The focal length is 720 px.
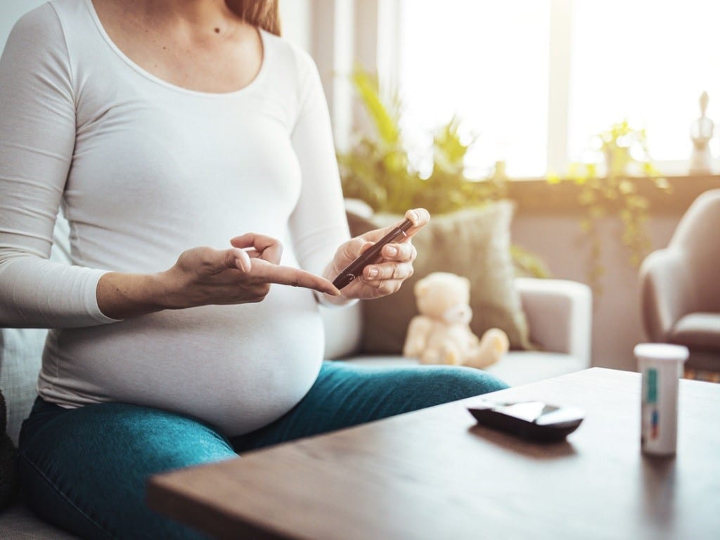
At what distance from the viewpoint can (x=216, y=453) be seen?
768 mm

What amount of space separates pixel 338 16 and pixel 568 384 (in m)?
2.83

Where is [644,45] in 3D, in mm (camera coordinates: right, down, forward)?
(1239, -979, 3137)

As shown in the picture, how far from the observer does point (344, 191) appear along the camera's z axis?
9.50 ft

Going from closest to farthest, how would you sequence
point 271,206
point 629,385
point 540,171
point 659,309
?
point 629,385 → point 271,206 → point 659,309 → point 540,171

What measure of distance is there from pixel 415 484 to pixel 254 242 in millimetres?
440

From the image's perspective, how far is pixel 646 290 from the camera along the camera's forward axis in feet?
7.87

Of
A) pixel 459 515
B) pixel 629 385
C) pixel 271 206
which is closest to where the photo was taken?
pixel 459 515

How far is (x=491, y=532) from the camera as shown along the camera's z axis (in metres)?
0.45

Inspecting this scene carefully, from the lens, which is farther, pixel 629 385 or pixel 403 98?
pixel 403 98

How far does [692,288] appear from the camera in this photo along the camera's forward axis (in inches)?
103

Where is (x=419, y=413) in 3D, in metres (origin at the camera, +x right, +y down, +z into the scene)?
(0.06, 0.14, 0.72)

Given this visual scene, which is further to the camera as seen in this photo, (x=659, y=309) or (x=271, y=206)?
(x=659, y=309)

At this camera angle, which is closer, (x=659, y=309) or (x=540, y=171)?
(x=659, y=309)

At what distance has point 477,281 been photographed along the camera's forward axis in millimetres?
2166

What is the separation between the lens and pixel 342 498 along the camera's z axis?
1.62ft

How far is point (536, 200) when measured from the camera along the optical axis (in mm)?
3236

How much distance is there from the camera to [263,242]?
2.89ft

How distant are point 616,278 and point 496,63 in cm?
120

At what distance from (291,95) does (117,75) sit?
0.30 meters

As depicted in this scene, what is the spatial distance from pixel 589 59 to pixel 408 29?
92cm

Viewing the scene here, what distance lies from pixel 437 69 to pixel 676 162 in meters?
1.23

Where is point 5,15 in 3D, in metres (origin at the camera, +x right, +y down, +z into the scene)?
(-0.76, -0.54, 1.54)
